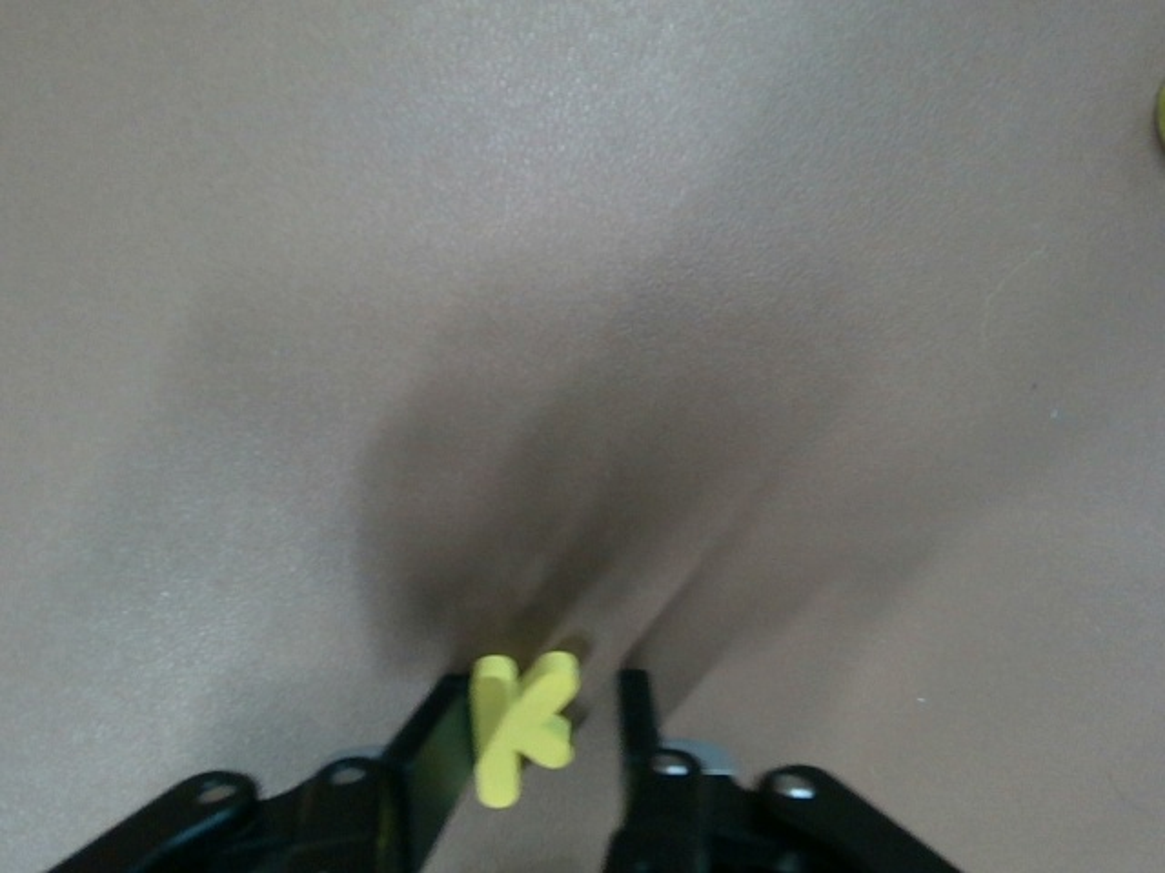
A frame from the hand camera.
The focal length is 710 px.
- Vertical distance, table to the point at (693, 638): 0cm
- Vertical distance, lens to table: 14cm
